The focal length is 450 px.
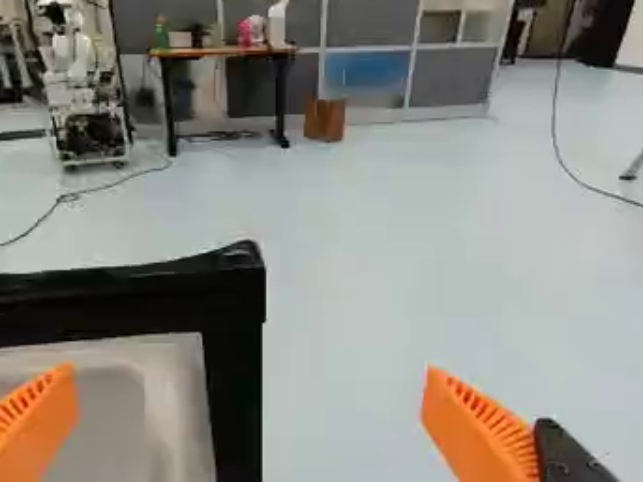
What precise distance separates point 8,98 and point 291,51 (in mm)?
3651

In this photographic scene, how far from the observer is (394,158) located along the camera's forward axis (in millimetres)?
3366

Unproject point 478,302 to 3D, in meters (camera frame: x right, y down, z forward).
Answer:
(0.571, 0.236, 1.739)

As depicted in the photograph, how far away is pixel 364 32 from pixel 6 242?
3.24m

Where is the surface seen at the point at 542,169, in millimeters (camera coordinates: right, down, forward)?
(1424, -449, 3218)

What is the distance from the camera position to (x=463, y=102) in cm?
456.0

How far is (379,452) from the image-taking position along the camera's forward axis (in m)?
1.09

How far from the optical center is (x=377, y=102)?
425.1cm

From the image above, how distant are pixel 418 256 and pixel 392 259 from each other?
12.7 cm

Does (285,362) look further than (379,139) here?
No

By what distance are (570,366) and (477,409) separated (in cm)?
150.4

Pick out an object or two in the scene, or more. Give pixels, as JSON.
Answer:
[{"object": "door", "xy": [235, 447]}]

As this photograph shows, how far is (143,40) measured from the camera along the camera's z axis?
10.608 ft

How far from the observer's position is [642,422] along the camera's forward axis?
4.144ft

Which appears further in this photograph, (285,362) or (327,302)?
(327,302)

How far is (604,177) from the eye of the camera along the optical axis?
3136mm

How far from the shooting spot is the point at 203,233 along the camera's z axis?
2.12m

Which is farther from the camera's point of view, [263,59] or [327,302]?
[263,59]
